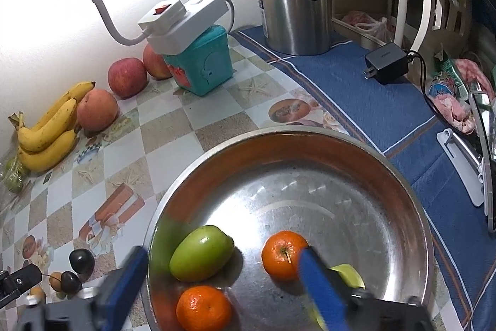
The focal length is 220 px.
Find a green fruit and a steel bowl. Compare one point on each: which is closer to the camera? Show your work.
Green fruit: at (204, 251), depth ≈ 15.0 cm
Steel bowl: at (316, 182), depth ≈ 18.7 cm
Depths: 15.0 < 18.7
Answer: green fruit
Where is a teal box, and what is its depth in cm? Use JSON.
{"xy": [202, 66], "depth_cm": 24.6}
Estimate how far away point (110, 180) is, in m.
0.25
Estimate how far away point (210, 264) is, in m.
0.15
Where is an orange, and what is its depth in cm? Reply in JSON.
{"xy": [202, 307], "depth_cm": 13.2}
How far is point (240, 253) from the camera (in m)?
0.18
